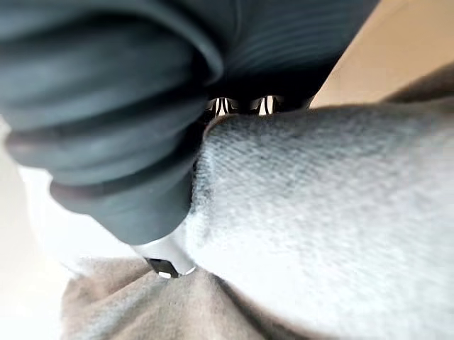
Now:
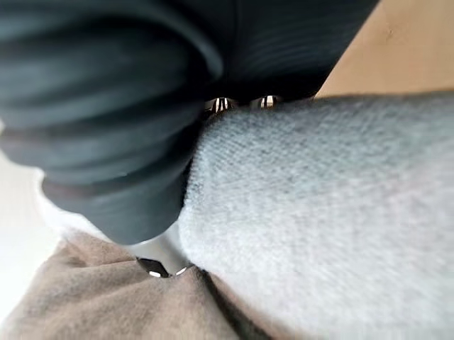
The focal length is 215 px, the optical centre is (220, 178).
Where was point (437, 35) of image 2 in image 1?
[370, 75]
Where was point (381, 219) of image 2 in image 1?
moved
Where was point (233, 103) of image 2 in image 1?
on the gripper
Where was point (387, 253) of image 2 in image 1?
moved
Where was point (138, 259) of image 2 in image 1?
on the gripper
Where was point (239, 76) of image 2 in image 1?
on the gripper
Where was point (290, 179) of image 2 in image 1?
moved
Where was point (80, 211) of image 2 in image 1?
on the gripper
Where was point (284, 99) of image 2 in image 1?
on the gripper
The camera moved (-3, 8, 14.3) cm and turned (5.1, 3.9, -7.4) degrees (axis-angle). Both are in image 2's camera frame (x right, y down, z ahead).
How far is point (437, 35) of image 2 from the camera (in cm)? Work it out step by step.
Same point in image 1: (370, 75)
Lens distortion: too large to triangulate
Depth by eye ~ 28.7 cm
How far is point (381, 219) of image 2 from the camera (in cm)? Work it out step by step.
Same point in image 1: it moved, so can't triangulate
Depth by eye ~ 5.3 cm
